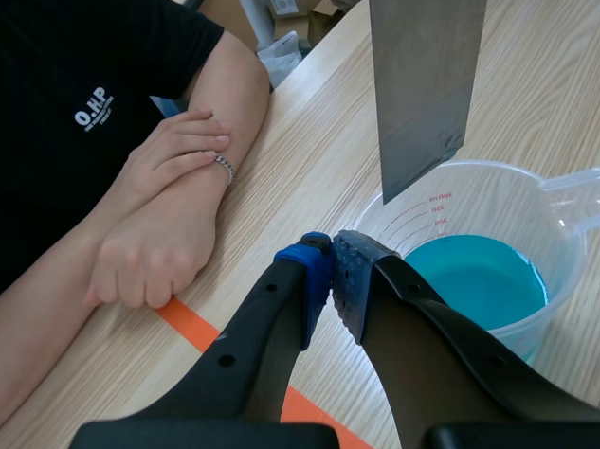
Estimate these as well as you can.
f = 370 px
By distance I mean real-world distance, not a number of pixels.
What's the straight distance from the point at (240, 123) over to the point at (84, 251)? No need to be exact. The point at (240, 123) and the point at (84, 251) are 198mm apart.
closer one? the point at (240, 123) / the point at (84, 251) Comparing how far the point at (240, 123) and the point at (84, 251) are from the camera, the nearer is the point at (84, 251).
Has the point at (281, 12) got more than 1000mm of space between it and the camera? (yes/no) Yes.
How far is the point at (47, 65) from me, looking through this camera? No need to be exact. Relative to the camera, the point at (47, 65) sits at a depth of 393mm.
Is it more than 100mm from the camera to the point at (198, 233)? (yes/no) Yes.
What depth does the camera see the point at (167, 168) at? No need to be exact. Looking through the camera, the point at (167, 168) is about 335mm away.
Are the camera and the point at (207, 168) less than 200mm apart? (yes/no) No.
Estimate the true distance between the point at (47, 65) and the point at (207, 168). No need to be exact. The actual distance between the point at (47, 65) and the point at (207, 168) is close to 216mm.
